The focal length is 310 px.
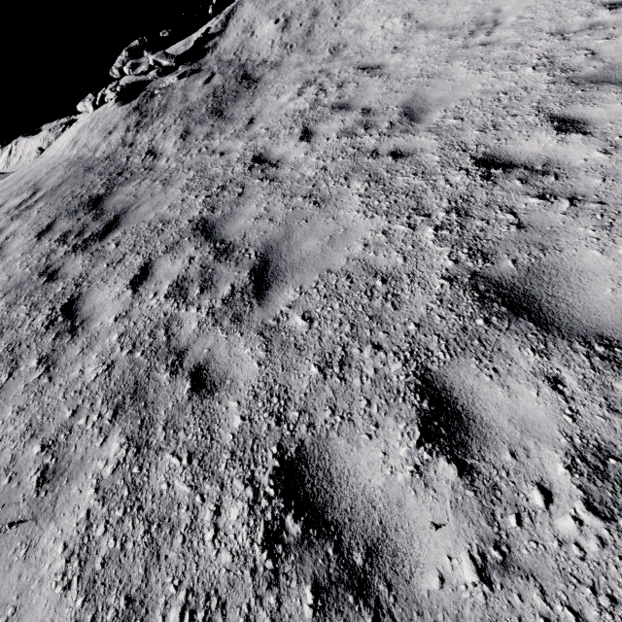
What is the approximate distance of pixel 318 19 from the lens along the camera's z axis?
11000mm

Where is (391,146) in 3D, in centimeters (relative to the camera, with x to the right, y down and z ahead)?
(125, -256, 484)

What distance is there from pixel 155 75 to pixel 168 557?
602 inches

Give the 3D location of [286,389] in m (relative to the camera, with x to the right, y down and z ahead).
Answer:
(-0.20, 0.64, 2.53)

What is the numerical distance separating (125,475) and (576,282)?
382 centimetres

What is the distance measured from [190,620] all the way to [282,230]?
3.72 m

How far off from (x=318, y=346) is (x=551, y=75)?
5.61 m

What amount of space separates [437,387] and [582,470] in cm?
84

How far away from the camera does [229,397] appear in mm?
2621

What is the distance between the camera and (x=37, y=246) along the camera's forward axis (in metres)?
6.17

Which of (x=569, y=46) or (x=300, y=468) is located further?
(x=569, y=46)

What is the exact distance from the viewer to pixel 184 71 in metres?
11.2

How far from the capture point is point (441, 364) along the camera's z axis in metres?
2.31

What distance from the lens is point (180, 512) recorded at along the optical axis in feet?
6.91

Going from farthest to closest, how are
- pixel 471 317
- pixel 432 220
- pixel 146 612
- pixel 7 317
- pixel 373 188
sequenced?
pixel 7 317 → pixel 373 188 → pixel 432 220 → pixel 471 317 → pixel 146 612

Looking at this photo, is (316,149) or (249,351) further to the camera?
(316,149)

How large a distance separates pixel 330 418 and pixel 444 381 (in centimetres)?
86

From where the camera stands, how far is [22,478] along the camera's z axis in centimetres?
263

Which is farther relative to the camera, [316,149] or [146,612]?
[316,149]

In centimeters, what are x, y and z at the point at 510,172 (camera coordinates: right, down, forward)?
(230, -159, 358)

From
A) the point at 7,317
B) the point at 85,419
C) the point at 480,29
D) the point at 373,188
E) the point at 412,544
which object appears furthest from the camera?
the point at 480,29

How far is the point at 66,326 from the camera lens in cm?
400

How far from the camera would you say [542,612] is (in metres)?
1.41
